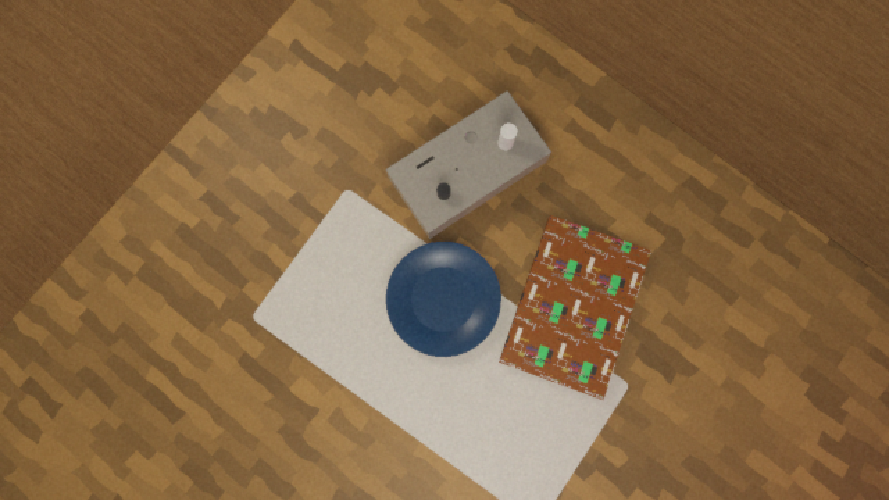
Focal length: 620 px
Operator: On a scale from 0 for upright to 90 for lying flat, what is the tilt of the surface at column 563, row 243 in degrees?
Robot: 90 degrees
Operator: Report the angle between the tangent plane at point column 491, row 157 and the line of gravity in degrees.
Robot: 90 degrees
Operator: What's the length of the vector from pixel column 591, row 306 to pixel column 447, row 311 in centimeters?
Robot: 20.5 centimeters
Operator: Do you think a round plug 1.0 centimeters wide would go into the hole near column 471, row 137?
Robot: yes
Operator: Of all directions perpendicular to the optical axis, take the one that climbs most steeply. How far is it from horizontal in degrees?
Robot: 8 degrees
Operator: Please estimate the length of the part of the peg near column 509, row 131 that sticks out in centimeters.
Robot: 5.2 centimeters
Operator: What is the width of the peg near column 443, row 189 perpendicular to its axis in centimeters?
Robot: 2.0 centimeters
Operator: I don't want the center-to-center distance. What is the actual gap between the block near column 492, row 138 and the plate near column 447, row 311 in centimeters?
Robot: 0.8 centimeters
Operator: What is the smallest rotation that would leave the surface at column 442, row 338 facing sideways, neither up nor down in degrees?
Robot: 68 degrees
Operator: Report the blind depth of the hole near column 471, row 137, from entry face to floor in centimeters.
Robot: 0.6 centimeters
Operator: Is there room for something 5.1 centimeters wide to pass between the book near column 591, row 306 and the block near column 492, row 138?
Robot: yes
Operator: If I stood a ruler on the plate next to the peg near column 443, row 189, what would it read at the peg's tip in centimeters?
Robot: 2.3 centimeters
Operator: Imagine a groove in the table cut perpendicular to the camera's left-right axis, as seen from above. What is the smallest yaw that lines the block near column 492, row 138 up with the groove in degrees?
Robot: 60 degrees
